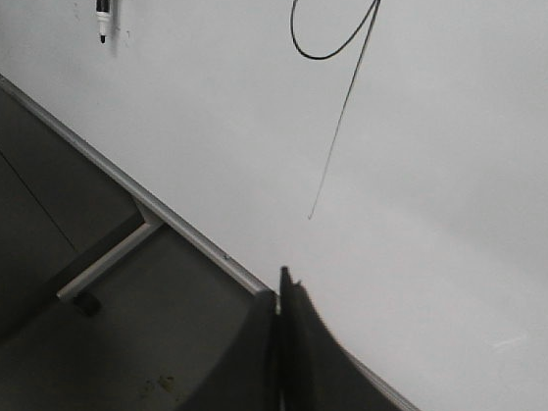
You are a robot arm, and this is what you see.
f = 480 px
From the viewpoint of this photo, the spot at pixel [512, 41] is 0.28 m away.
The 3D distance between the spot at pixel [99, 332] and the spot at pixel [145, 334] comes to 0.12 m.
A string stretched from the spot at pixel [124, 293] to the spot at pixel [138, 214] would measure 0.21 m.
